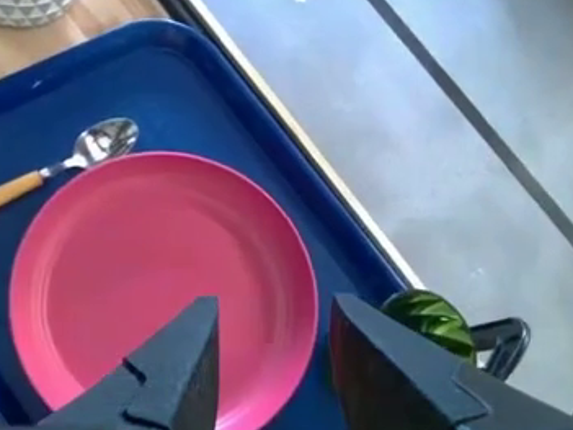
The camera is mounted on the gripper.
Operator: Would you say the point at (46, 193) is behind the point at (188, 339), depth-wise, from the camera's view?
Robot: yes
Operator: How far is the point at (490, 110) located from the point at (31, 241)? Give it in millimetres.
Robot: Somewhere around 1910 mm.
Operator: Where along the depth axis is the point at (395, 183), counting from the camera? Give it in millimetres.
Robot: About 1726 mm from the camera.
